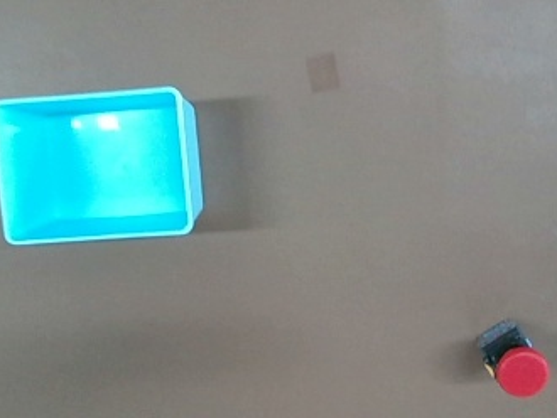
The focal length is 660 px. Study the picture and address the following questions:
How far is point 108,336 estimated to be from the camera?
1.900 ft

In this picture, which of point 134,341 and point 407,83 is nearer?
point 407,83

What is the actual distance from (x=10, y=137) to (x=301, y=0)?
25.0 cm

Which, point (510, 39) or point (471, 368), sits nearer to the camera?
point (510, 39)

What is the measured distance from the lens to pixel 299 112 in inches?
21.19

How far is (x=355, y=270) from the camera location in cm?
55.0

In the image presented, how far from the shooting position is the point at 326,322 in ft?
1.831

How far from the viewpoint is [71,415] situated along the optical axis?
1.942 feet

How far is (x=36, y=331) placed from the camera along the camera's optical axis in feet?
1.921

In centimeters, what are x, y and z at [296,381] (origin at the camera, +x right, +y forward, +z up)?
(1.6, 56.7, -15.0)

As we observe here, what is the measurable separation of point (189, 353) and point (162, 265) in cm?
8.0

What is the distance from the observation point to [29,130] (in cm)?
53.5

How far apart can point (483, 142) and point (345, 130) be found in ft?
0.373

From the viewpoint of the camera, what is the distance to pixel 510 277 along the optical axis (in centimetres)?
53.7

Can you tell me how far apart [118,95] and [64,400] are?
0.283 meters

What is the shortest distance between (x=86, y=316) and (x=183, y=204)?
131 millimetres

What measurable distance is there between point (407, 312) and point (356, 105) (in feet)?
0.589

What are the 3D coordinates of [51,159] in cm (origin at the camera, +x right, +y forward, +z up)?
(-18.9, 56.0, 4.2)

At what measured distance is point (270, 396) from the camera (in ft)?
1.875

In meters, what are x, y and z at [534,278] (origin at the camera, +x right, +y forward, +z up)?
(0.215, 0.535, -0.059)
